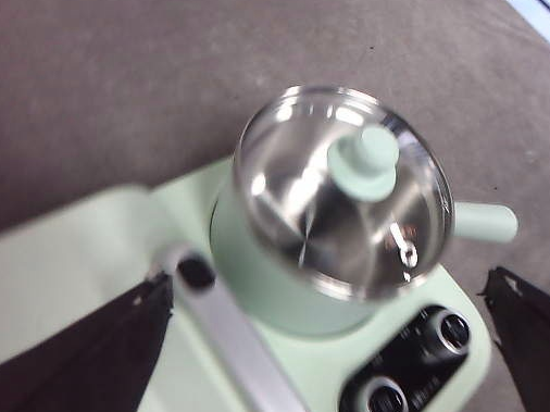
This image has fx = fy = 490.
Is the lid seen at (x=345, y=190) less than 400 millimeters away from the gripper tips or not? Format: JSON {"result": true}
